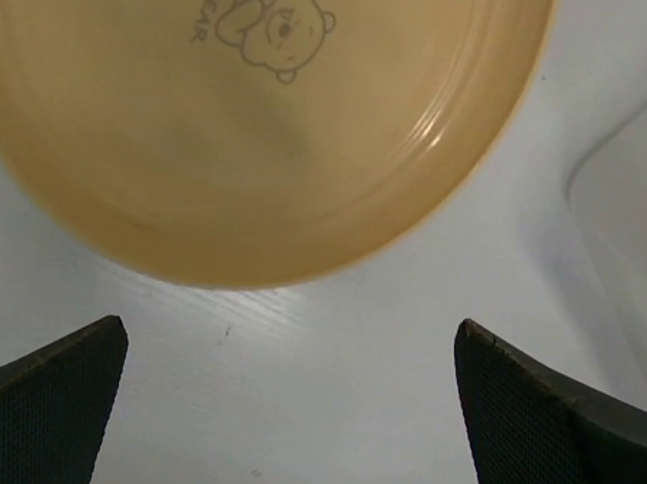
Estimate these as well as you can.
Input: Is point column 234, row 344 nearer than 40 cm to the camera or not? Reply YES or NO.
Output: YES
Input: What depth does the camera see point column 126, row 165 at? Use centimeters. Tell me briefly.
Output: Roughly 19.8 cm.
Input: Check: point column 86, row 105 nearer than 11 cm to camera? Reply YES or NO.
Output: NO
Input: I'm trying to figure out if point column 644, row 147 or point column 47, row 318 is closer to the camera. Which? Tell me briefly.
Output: Point column 47, row 318, I think.
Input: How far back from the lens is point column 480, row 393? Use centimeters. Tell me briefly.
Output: 12.3 cm, roughly.
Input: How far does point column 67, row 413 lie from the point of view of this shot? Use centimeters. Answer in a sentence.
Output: It's about 11.1 cm away.
